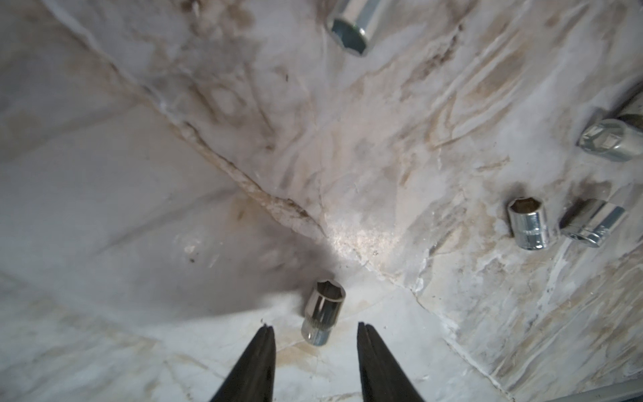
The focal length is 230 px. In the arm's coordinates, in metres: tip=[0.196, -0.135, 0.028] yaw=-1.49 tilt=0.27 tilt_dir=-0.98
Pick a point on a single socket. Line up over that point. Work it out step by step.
Single socket: pixel (324, 313)
Where the gripper would land: (315, 327)
Gap right in the picture ≈ 0.004 m
Gap up in the picture ≈ 0.007 m
Picture right, in the arm's axes = (cos(yaw), sin(yaw)) = (cos(-1.49), sin(-1.49)) = (0.081, -0.997)
Picture up, in the arm's axes = (-sin(yaw), cos(yaw)) = (0.997, 0.081)
Move = gap right × picture right + gap up × picture up = 0.004 × (0.081, -0.997) + 0.007 × (0.997, 0.081) = (0.007, -0.003) m
Target = tip + move = (0.196, -0.135) + (0.007, -0.003) = (0.203, -0.138) m
Distance to move = √(0.007² + (-0.003)²) = 0.008 m
Already lined up (within 0.02 m)? 0.008 < 0.02, so yes
